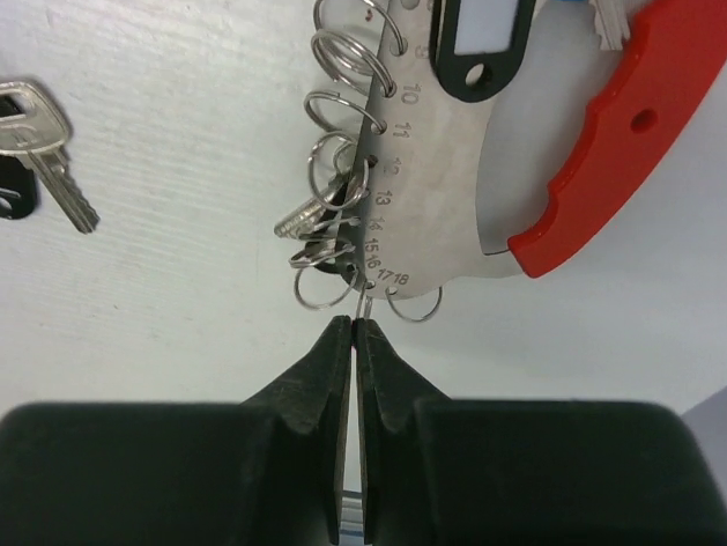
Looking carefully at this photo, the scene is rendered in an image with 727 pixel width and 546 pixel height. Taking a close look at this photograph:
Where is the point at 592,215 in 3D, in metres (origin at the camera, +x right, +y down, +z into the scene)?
(0.073, -0.018, 0.144)

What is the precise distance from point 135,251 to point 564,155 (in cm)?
15.0

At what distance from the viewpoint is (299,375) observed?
9.4 cm

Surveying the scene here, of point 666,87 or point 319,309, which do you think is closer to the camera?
point 666,87

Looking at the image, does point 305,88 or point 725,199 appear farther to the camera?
point 725,199

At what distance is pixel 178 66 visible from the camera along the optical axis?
4.78 inches

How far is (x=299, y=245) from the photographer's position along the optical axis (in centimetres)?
16.4

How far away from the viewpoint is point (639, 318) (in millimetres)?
189

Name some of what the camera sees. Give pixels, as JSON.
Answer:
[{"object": "keyring", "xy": [440, 190]}]

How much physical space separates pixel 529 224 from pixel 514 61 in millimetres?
62

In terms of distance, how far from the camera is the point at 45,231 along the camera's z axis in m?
0.160

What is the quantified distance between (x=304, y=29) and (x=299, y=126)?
0.027 meters

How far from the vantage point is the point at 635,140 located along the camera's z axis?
126 millimetres

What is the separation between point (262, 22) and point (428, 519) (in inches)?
4.65

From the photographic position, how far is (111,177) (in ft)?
0.475

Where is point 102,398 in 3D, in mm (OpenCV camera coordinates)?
(-136, 65, 236)

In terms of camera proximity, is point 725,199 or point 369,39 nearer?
point 369,39

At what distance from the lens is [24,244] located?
0.538ft
